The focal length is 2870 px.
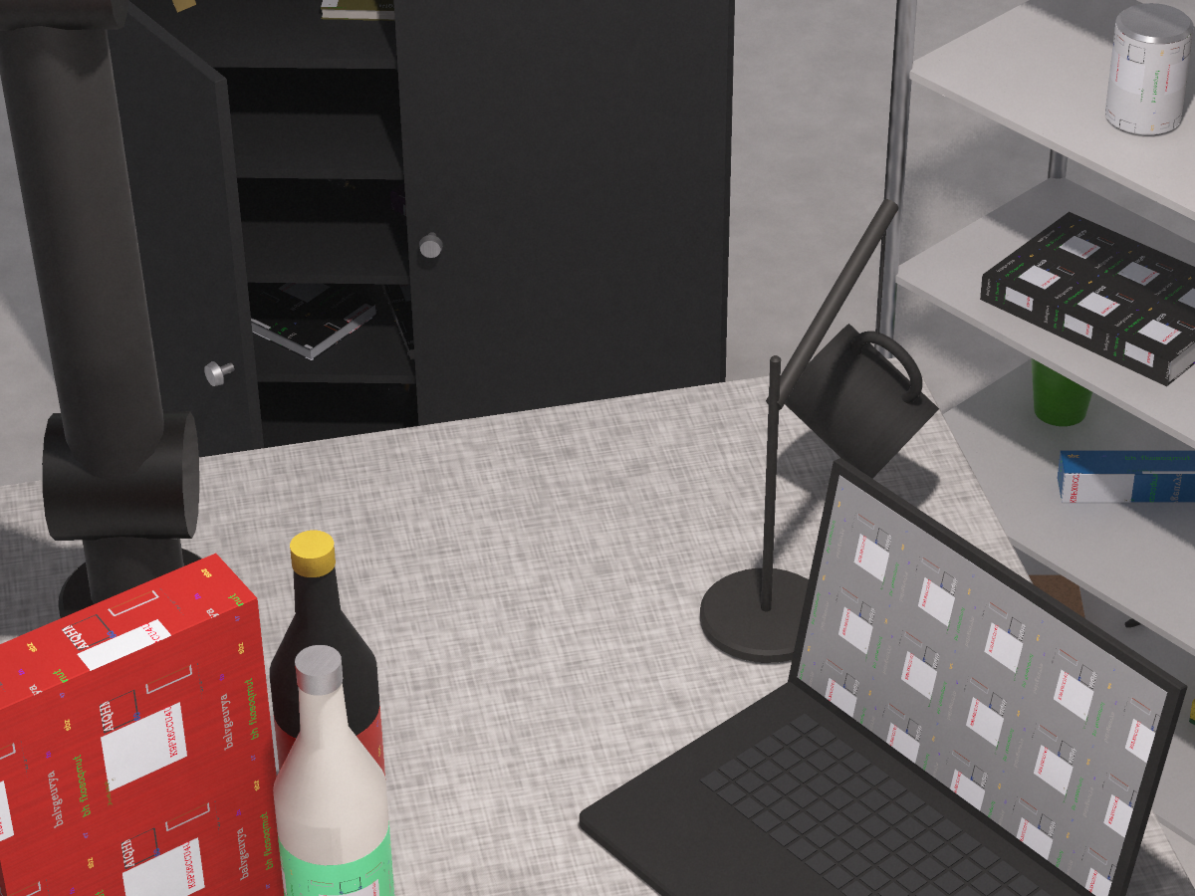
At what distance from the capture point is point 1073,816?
2.067 metres

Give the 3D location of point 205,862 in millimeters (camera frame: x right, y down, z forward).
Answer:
(-274, 290, 2006)

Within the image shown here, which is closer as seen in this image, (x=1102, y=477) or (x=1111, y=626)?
(x=1102, y=477)

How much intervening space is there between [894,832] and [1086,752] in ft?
0.563

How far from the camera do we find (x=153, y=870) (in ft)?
6.492

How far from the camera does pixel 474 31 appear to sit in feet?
10.452

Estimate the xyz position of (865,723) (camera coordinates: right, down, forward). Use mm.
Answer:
(207, 212, 2208)

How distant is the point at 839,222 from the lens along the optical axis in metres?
4.048

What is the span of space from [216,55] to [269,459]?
0.870m

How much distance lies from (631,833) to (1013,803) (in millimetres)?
283

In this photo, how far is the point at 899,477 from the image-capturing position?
2484mm

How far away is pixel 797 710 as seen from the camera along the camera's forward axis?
7.342 ft

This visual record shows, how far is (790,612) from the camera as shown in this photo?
2.325m

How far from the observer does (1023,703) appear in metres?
2.075

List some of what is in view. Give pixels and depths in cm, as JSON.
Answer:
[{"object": "laptop", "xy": [912, 737], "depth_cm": 217.3}, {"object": "mug", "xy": [861, 399], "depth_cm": 234.9}]

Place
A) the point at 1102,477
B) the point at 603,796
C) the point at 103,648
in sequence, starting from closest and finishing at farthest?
the point at 103,648
the point at 603,796
the point at 1102,477

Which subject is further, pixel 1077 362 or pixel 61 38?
pixel 1077 362

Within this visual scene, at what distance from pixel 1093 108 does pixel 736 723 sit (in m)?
0.905
